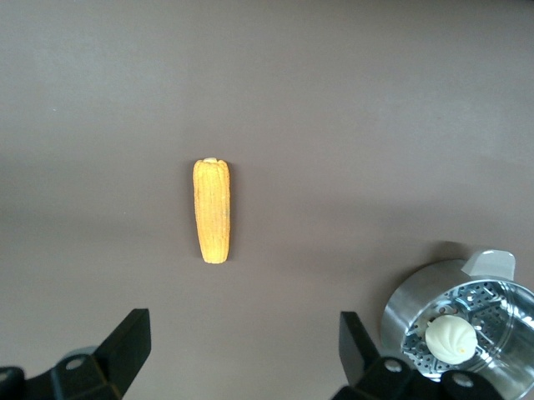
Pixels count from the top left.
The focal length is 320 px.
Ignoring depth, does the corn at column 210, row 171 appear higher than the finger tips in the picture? Yes.
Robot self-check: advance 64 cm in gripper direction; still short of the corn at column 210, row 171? No.
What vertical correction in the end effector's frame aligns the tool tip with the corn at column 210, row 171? 6.8 cm up.
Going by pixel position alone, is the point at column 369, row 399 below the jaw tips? Yes.
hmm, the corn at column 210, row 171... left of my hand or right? Left.
